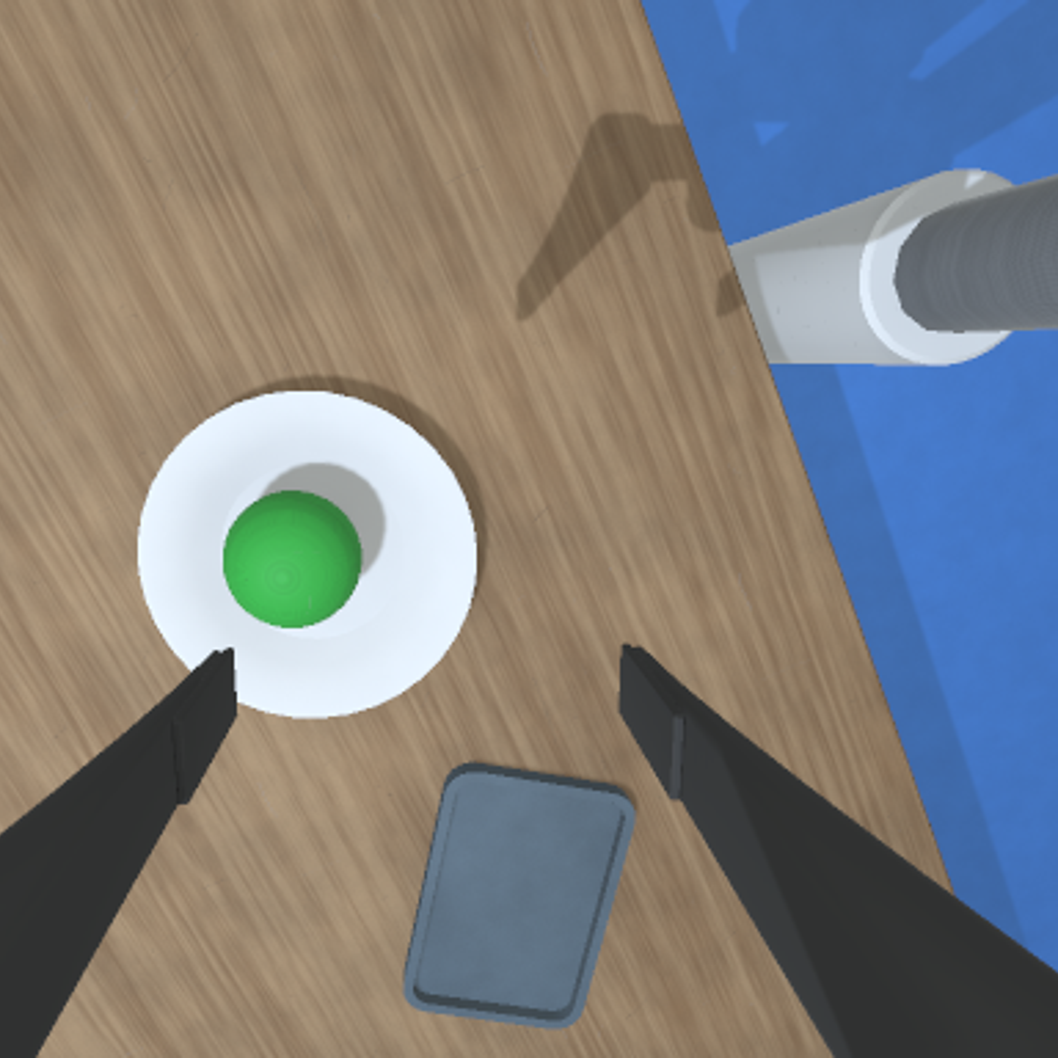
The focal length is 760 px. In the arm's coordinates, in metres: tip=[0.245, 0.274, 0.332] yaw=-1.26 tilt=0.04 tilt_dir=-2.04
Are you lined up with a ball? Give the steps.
Ball: pixel (293, 560)
Where the gripper would land: (411, 476)
Offset right in the picture ≈ -0.054 m
Offset up in the picture ≈ -0.028 m
Picture right, in the arm's axes = (cos(yaw), sin(yaw)) = (cos(-1.26), sin(-1.26)) = (0.306, -0.952)
Picture up, in the arm's axes = (-sin(yaw), cos(yaw)) = (0.952, 0.306)
Move = offset right × picture right + offset up × picture up = -0.054 × (0.306, -0.952) + (-0.028) × (0.952, 0.306) = (-0.043, 0.043) m
New position = tip + move = (0.245, 0.274) + (-0.043, 0.043) = (0.202, 0.317) m
Length of the move = √((-0.043)² + 0.043²) = 0.061 m
Lined up (within 0.02 m)? 0.061 ≥ 0.02, so no
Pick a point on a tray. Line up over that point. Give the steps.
Tray: pixel (516, 896)
Where the gripper would land: (411, 476)
Offset right in the picture ≈ 0.058 m
Offset up in the picture ≈ -0.255 m
Picture right, in the arm's axes = (cos(yaw), sin(yaw)) = (cos(-1.26), sin(-1.26)) = (0.306, -0.952)
Picture up, in the arm's axes = (-sin(yaw), cos(yaw)) = (0.952, 0.306)
Move = offset right × picture right + offset up × picture up = 0.058 × (0.306, -0.952) + (-0.255) × (0.952, 0.306) = (-0.225, -0.133) m
New position = tip + move = (0.245, 0.274) + (-0.225, -0.133) = (0.020, 0.141) m
Length of the move = √((-0.225)² + (-0.133)²) = 0.261 m
Lined up already (within 0.02 m)? 0.261 ≥ 0.02, so no
